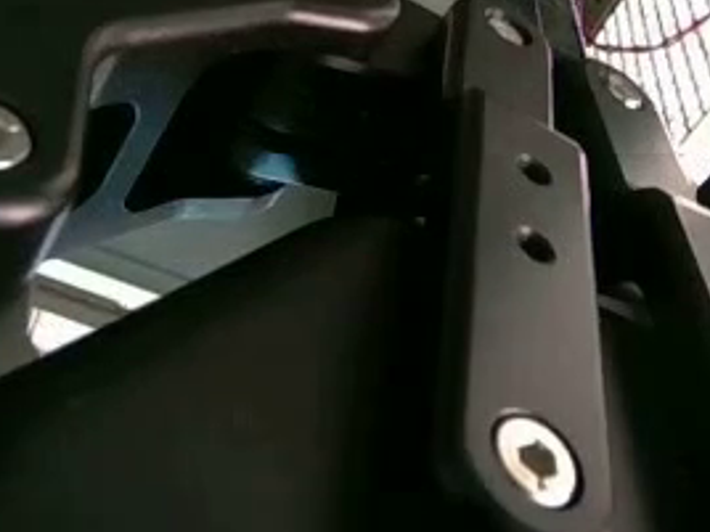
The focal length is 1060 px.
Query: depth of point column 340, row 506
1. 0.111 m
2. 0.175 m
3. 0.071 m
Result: 3. 0.071 m
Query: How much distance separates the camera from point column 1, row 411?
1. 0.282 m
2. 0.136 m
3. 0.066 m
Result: 3. 0.066 m
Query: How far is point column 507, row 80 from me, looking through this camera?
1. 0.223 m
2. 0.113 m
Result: 2. 0.113 m
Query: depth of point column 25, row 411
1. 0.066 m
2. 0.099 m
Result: 1. 0.066 m
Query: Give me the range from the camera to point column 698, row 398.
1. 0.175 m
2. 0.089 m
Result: 2. 0.089 m
